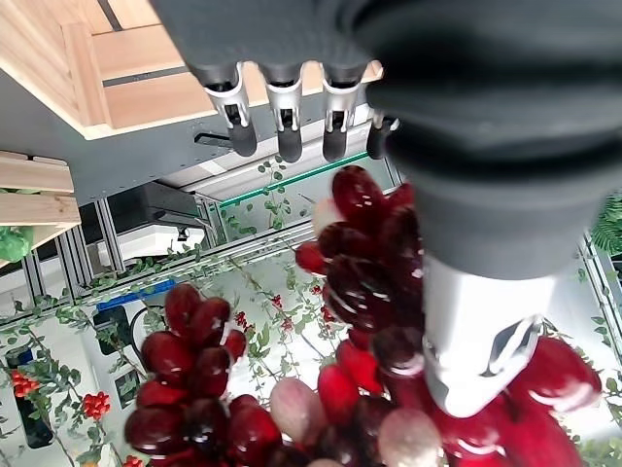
the spot at pixel x=384, y=102 z-depth ... 0.065 m.
the spot at pixel x=100, y=27 distance to camera ... 0.332 m.
Euclidean distance the spot at pixel x=307, y=264 to the spot at pixel x=48, y=29 ... 0.347 m.
the spot at pixel x=48, y=29 distance to camera ... 0.283 m.
range the spot at pixel x=123, y=78 to the spot at pixel x=400, y=217 ... 0.385 m.
more remote of the spot at pixel x=123, y=78 and the spot at pixel x=226, y=25 ... The spot at pixel x=123, y=78.
